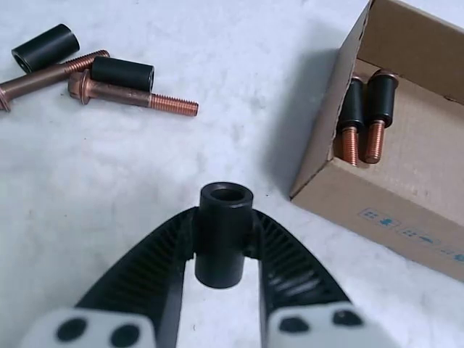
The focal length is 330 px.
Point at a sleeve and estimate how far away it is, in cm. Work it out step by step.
Position in the image: (224, 240)
Edges: (227, 182), (227, 288)
Apparent size = 288 - 182 = 106 px
Physical size ~ 4.1 cm
Distance from the camera = focal length * physical size / apparent size = 330 * 4.1 / 106 = 12.8 cm
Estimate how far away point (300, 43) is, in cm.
26.6
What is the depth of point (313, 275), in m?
0.094
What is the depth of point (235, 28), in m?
0.259
